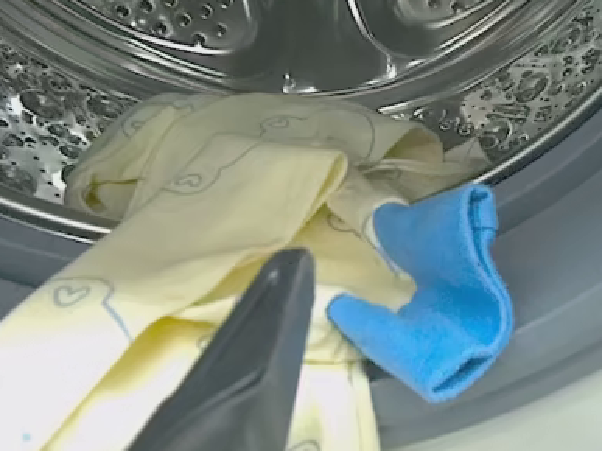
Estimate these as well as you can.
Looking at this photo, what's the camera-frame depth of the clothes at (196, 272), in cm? 22.6
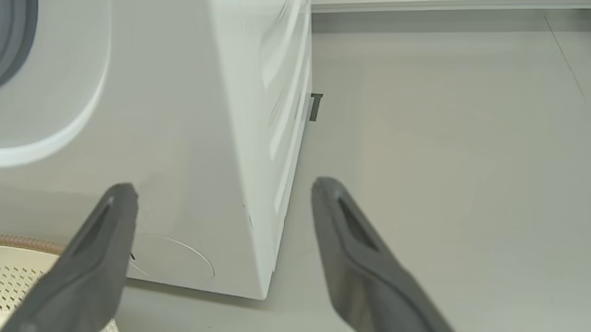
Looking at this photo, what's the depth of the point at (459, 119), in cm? 73.4
